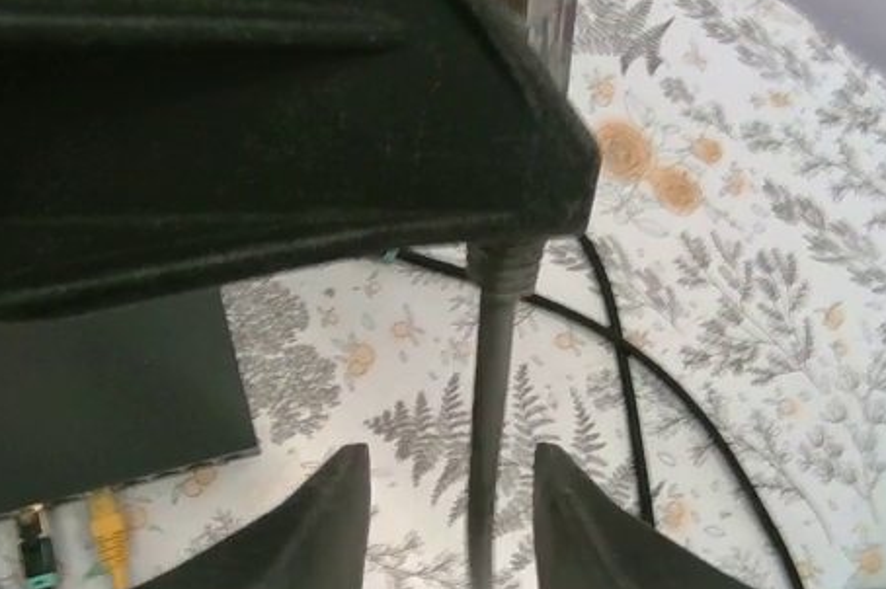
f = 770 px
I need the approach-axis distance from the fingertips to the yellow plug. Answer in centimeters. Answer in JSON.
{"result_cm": 7.9}
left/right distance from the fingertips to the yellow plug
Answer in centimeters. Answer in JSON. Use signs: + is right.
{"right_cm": -15.1}
